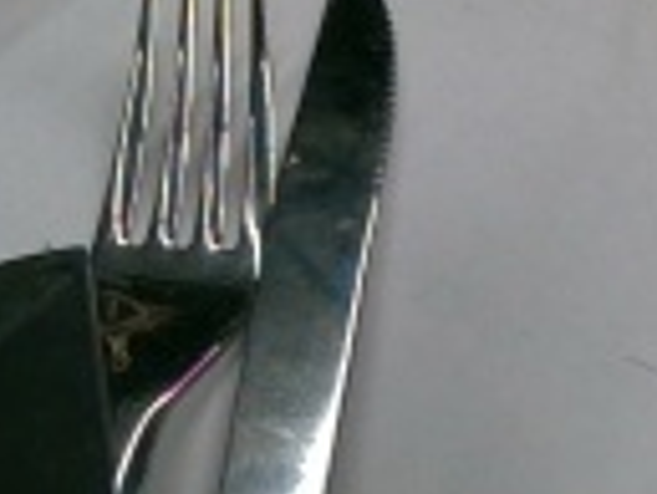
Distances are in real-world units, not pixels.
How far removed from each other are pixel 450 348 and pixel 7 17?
9.6 cm

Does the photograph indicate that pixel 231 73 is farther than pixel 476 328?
Yes

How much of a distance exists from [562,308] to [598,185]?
2.3 cm

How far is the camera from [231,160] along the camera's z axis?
0.170 m

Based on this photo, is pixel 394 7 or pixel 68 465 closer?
pixel 68 465

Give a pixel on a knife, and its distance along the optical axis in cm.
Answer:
[308,292], 15.2 cm

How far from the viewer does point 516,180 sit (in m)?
0.166

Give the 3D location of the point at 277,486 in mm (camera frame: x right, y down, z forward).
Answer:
(-5, 28, 135)

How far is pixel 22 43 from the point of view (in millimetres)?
191

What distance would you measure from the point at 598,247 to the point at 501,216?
15 mm

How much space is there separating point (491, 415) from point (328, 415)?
0.069ft

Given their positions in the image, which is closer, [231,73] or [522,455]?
[522,455]

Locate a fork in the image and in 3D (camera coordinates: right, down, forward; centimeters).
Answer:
(165, 201), at (-2.2, -0.7, 16.6)

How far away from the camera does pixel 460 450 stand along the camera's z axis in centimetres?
14.1

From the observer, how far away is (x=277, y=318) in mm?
150

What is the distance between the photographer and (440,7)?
0.624 feet

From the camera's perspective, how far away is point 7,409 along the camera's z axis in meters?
0.075

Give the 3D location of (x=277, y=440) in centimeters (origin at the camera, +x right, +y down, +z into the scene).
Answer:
(-0.5, 2.3, 13.9)

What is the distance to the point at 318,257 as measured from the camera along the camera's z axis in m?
0.155
